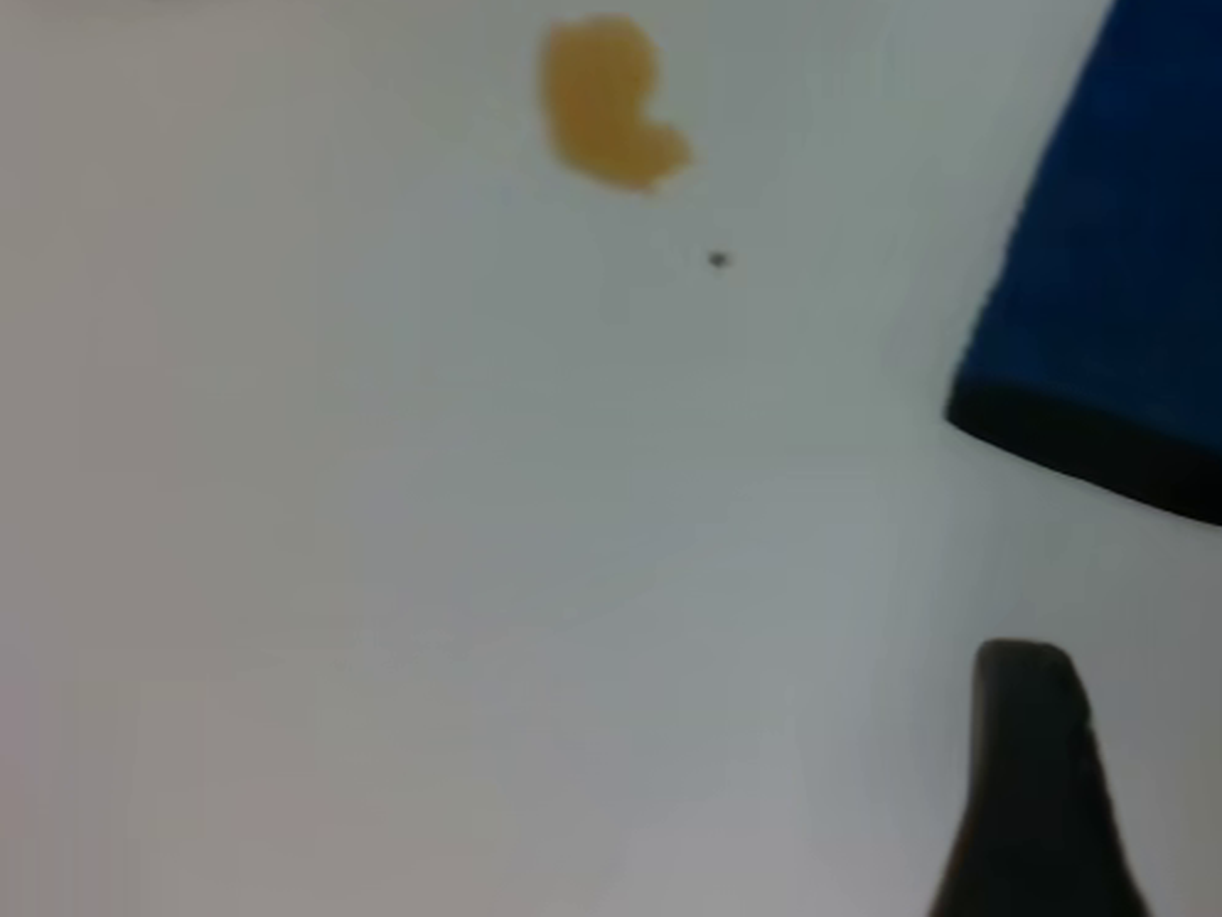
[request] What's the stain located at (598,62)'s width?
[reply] 28 millimeters
